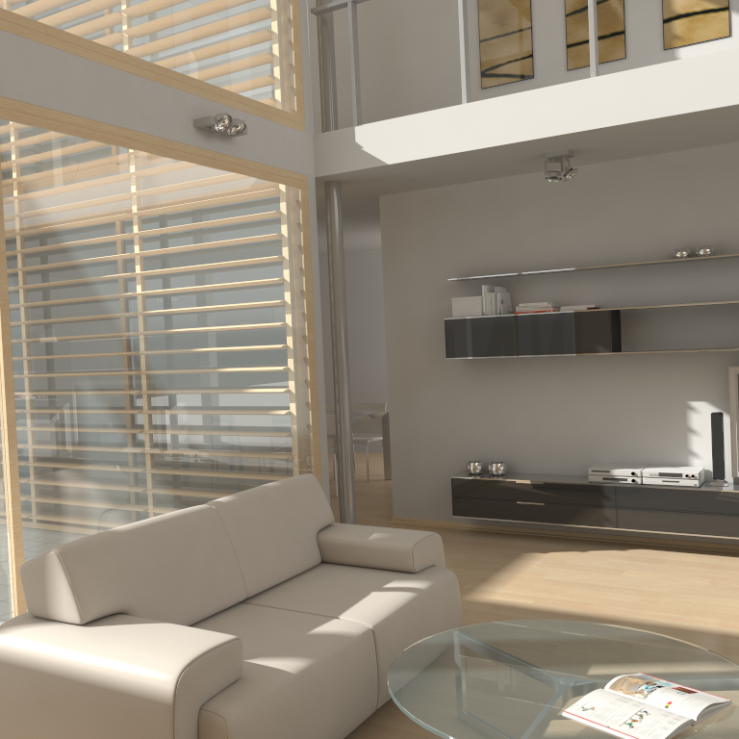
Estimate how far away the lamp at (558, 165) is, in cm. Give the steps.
Edge pixels: (544, 170), (577, 170)
Actual size: about 21.7 cm
Apparent size = 577 - 544 = 33 px
Focal length: about 850 px
Distance from the camera = focal length * actual size / apparent size = 850 * 21.7 / 33 = 558.9 cm
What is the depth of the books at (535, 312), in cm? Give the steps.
Edge pixels: (514, 313), (557, 310)
Actual size: about 31.4 cm
Apparent size = sqrt((557 - 514)^2 + (313 - 310)^2) = 43 px
Distance from the camera = focal length * actual size / apparent size = 850 * 31.4 / 43 = 620.7 cm
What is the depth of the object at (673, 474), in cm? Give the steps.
Edge pixels: (642, 473), (704, 476)
Actual size: about 41.8 cm
Apparent size = sqrt((704 - 642)^2 + (476 - 473)^2) = 62 px
Distance from the camera = focal length * actual size / apparent size = 850 * 41.8 / 62 = 573.1 cm
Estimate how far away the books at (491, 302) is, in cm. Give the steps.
Edge pixels: (488, 285), (490, 315)
Actual size: about 22.7 cm
Apparent size = sqrt((490 - 488)^2 + (315 - 285)^2) = 30 px
Distance from the camera = focal length * actual size / apparent size = 850 * 22.7 / 30 = 643.2 cm
